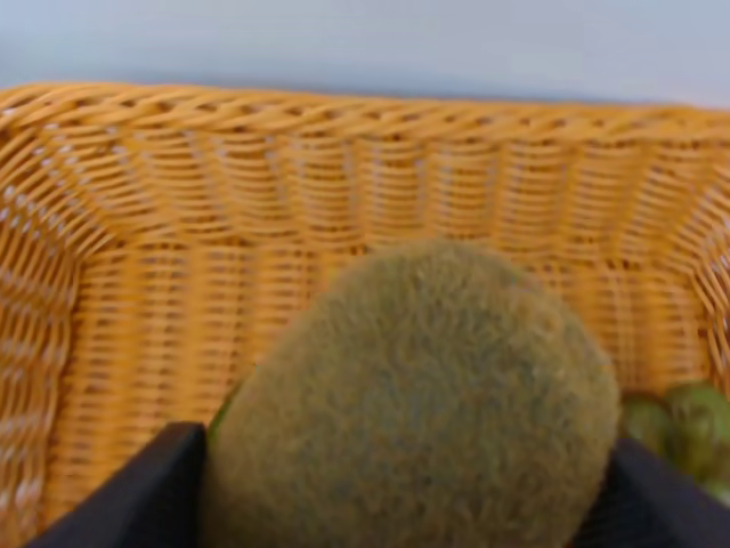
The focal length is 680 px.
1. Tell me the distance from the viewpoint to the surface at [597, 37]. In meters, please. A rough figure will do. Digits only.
0.21
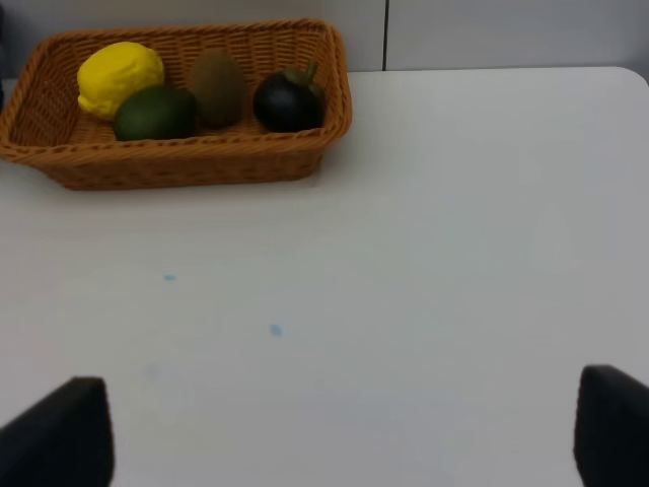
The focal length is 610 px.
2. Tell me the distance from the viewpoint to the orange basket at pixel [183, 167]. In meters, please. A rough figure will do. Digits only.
0.54
